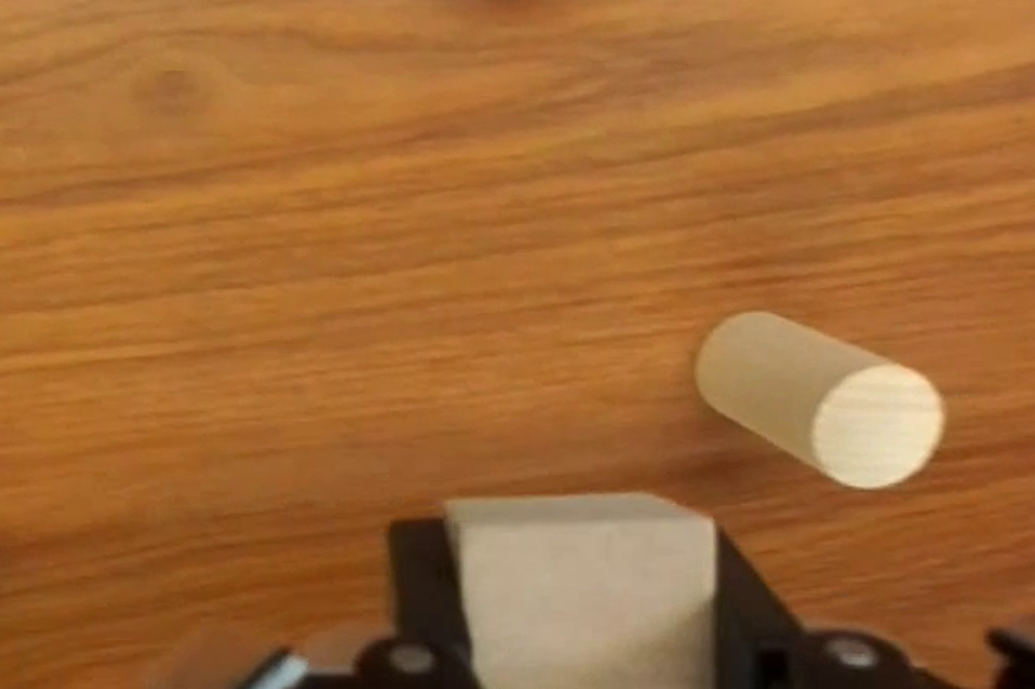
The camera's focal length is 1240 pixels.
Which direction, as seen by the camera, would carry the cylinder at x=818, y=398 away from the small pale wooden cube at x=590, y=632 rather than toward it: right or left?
right

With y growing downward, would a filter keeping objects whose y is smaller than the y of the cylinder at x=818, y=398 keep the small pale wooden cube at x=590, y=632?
no

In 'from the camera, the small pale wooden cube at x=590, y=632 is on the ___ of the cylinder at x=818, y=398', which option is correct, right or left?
left

